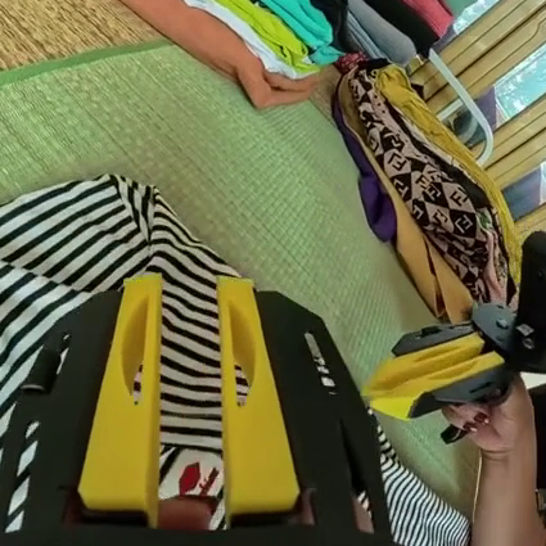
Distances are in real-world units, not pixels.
How far does the spot at [326, 264] sit from the spot at [389, 321]?
0.129 m
Checking: how far is the spot at [414, 456] from my camera right now?
0.385 m
Seen from the camera, which is farther off, the spot at [152, 99] or the spot at [190, 73]?
the spot at [190, 73]
What's the range from the camera to the spot at [274, 148]?
0.455 m
